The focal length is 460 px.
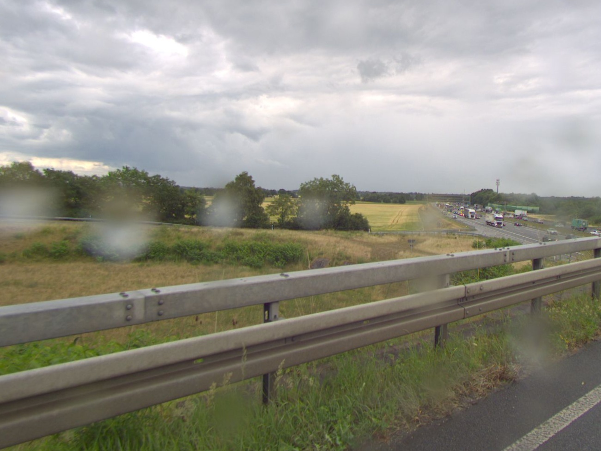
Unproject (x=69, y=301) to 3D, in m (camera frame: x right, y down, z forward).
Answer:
(-24.91, 7.81, 52.35)

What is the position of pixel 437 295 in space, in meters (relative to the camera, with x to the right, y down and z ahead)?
(16.30, 7.93, 53.87)

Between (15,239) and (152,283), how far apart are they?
3327cm

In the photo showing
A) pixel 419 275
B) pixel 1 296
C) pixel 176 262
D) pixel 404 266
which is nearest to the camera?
pixel 1 296

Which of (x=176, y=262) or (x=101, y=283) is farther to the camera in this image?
(x=176, y=262)

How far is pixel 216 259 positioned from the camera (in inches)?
3137

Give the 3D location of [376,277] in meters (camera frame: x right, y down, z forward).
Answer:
(10.81, 6.98, 64.53)

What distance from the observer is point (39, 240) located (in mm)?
82027

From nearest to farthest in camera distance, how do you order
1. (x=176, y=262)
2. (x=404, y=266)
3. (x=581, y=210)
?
(x=581, y=210) < (x=404, y=266) < (x=176, y=262)

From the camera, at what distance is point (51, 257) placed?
78950mm

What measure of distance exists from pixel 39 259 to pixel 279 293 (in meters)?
43.7

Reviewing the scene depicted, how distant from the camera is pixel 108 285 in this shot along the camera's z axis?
60984 millimetres

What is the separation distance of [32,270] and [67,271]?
181 inches

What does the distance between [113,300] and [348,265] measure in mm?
34171

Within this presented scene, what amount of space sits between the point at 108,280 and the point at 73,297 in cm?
1019

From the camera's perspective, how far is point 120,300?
5393 cm

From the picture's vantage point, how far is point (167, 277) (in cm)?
6694

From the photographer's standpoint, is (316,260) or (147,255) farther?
(147,255)

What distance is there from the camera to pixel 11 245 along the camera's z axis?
261 ft

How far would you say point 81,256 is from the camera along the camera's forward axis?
80.6 metres

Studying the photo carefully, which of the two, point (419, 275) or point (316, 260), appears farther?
point (316, 260)

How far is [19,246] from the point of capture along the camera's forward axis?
79.8 metres

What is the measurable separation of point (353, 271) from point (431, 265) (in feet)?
43.2
